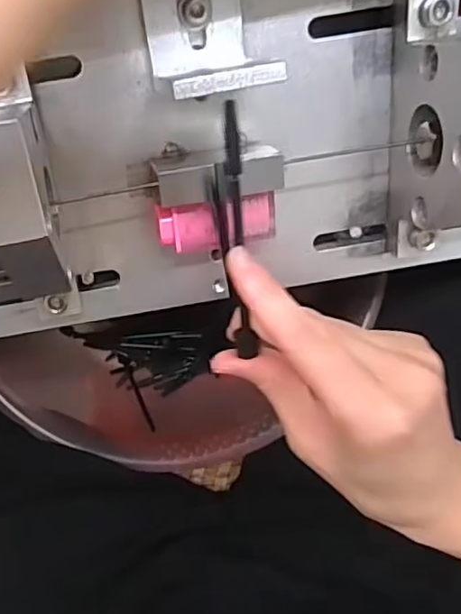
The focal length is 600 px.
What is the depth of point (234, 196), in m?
0.232
